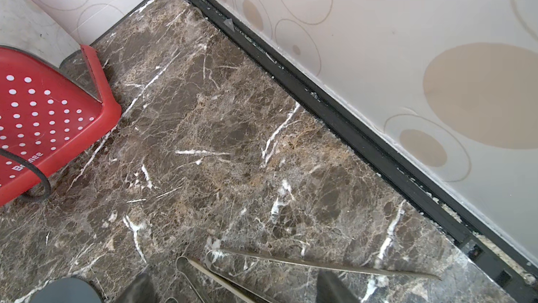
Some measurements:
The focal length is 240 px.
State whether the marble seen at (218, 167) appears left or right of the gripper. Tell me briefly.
left

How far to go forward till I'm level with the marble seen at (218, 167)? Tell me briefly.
Roughly 23 cm ahead of the tips.

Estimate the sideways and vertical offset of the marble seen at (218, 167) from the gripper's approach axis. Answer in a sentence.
It's 3 cm to the left and 9 cm down in the gripper's frame.

